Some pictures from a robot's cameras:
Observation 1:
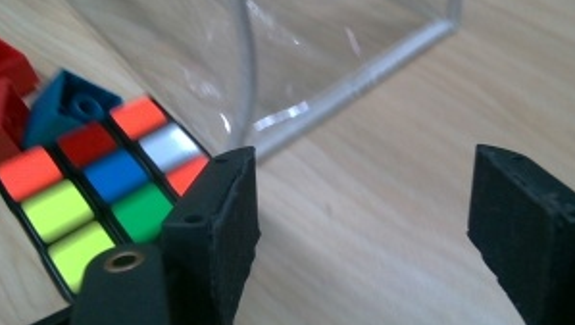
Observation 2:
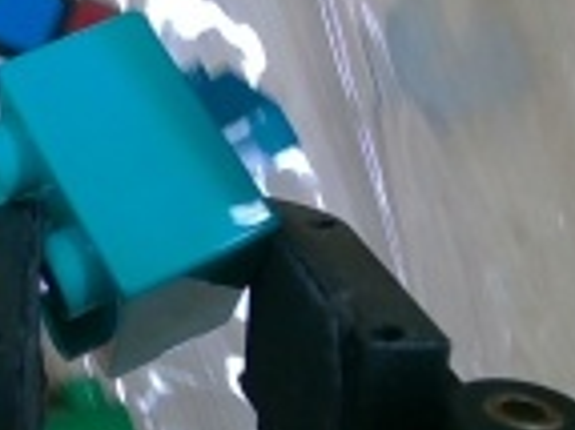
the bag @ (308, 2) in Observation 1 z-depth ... 30.3 cm
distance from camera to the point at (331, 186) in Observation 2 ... 26.6 cm
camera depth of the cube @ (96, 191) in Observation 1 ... 16.6 cm
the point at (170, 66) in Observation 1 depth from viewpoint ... 25.5 cm
